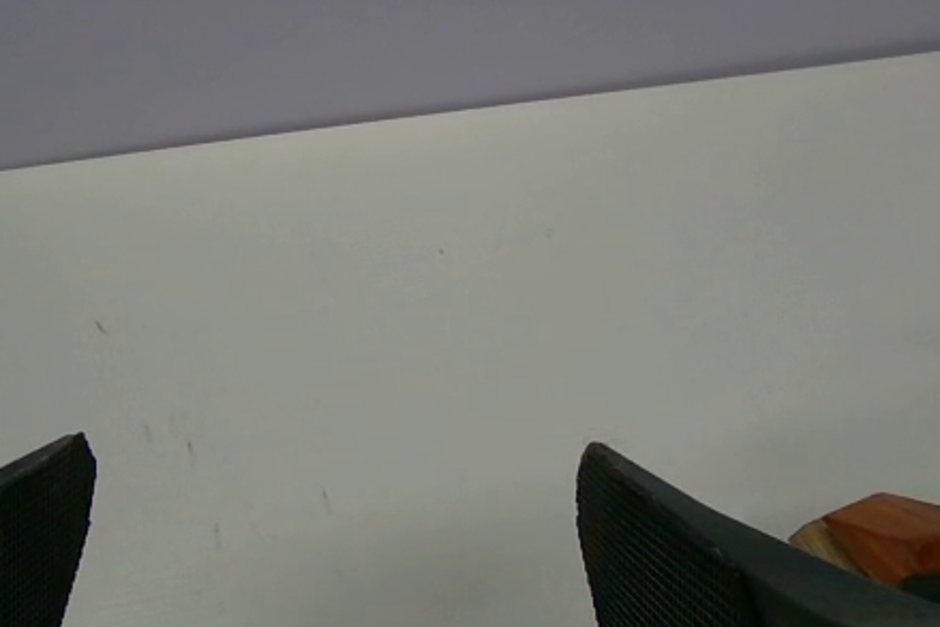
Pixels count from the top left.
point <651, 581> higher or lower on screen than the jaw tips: lower
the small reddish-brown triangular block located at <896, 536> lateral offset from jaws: 19.2cm to the right
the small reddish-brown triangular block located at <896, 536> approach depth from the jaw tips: 5.7cm
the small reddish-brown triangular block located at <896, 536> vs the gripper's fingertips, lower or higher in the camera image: lower
